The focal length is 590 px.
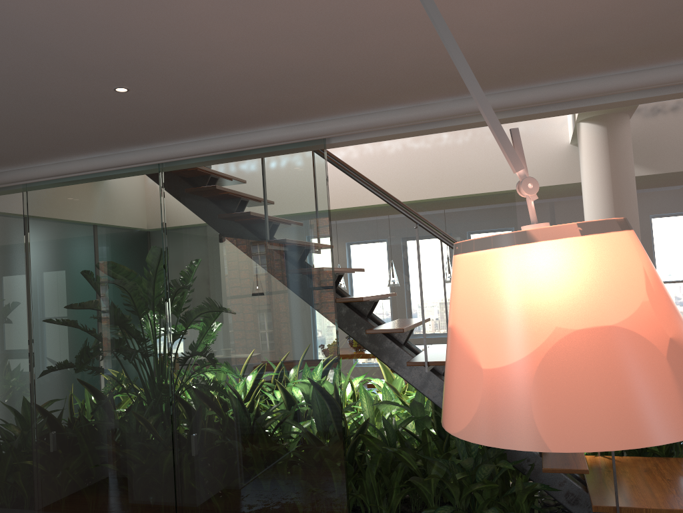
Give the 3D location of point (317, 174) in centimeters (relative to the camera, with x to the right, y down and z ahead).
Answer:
(-12, -39, 282)

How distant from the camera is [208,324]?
117 inches

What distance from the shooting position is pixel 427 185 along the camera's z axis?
500 cm

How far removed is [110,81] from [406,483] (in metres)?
2.41

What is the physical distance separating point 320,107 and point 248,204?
661 mm

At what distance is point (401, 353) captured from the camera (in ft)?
10.4

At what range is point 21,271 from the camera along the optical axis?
3411 millimetres

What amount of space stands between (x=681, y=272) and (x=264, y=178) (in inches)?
312

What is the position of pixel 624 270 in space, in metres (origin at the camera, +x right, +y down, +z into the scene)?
(0.32, 0.02, 0.67)

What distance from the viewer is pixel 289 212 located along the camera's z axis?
286 cm

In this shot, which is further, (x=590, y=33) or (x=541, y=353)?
(x=590, y=33)

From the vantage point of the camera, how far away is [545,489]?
2740mm

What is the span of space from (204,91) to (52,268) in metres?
1.66

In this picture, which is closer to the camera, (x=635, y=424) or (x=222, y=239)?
(x=635, y=424)

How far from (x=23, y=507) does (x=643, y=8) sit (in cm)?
382

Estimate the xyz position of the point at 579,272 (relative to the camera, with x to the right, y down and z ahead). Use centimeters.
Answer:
(26, 2, 66)

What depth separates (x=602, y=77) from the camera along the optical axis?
2.35 meters

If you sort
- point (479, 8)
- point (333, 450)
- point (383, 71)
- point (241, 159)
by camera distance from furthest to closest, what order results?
1. point (241, 159)
2. point (333, 450)
3. point (383, 71)
4. point (479, 8)

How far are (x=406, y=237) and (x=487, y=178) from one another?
86 cm

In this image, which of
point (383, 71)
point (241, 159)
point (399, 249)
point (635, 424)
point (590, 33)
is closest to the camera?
point (635, 424)

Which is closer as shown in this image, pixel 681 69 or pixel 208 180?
pixel 681 69

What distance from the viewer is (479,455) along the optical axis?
3.04 m

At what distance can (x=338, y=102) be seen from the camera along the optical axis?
2487 mm
